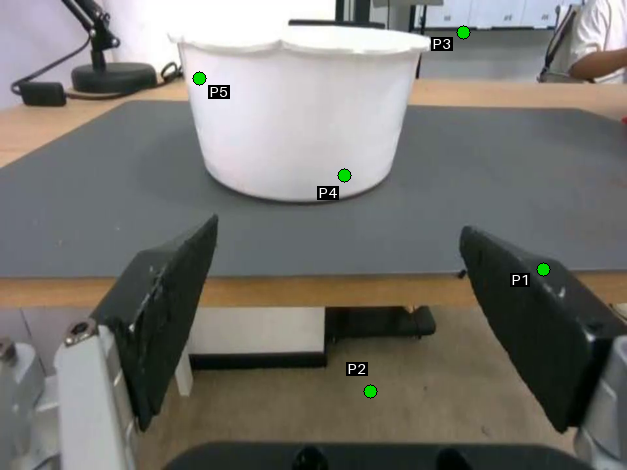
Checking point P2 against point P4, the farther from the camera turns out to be point P2.
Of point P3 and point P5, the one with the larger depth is point P3.
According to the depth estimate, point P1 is 89 millimeters from the camera.
